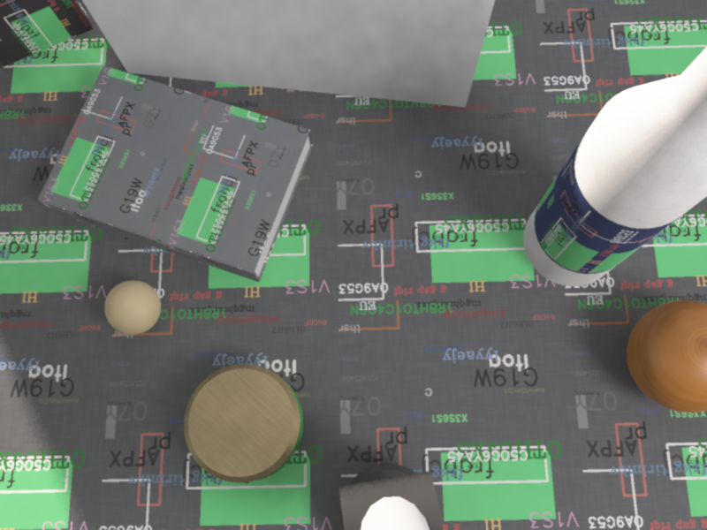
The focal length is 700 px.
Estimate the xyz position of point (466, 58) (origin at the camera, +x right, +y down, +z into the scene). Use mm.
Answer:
(86, -158, 538)

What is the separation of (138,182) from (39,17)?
6.84 inches

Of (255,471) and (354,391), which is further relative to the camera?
(354,391)

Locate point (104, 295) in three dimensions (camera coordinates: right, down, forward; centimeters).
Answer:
(-20.3, 2.5, 57.4)

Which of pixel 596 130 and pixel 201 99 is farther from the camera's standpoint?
pixel 201 99

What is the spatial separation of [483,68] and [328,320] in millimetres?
262

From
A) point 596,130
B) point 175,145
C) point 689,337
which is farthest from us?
point 175,145

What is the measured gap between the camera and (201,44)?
566mm

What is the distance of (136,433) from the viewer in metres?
0.545

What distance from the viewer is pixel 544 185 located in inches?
23.24

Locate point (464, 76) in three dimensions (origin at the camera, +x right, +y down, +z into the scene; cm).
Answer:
(8.9, -15.1, 56.3)

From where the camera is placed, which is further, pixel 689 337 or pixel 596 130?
pixel 689 337

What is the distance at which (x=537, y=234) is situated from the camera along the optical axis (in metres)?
0.533

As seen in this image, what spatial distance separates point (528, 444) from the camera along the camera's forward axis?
0.536 metres

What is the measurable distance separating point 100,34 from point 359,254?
31.4cm

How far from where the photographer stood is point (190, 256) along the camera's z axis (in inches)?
22.43

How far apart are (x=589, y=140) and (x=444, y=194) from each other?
0.195 m

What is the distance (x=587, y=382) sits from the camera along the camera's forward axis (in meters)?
0.547

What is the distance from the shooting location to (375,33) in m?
0.521

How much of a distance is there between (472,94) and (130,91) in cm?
29.1

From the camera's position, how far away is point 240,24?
531mm

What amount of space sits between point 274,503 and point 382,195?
0.259 m

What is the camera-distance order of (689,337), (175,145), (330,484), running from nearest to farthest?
(689,337) → (330,484) → (175,145)
